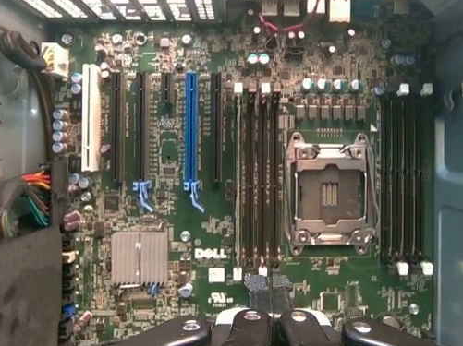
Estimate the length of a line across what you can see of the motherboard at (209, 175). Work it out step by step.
Physical span ≈ 30.6 cm
Endpoints: (70, 182), (432, 166)
Apparent span = sqrt((432 - 70)^2 + (182 - 166)^2) = 362 px
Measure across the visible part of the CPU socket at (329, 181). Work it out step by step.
Physical span ≈ 8.5 cm
Endpoints: (329, 144), (329, 244)
Apparent span = 244 - 144 = 100 px
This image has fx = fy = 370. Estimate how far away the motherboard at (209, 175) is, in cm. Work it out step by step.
Depth = focal length * physical span / apparent span = 370 * 30.6 / 362 = 31.3 cm
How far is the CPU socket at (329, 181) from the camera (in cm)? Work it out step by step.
Depth = focal length * physical span / apparent span = 370 * 8.5 / 100 = 31.4 cm
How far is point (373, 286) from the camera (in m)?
0.311
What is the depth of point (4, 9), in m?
0.250
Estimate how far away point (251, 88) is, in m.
0.290
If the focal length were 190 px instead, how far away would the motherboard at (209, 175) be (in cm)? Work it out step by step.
Depth = focal length * physical span / apparent span = 190 * 30.6 / 362 = 16.1 cm
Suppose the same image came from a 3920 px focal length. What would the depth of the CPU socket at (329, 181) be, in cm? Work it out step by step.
Depth = focal length * physical span / apparent span = 3920 * 8.5 / 100 = 333.2 cm
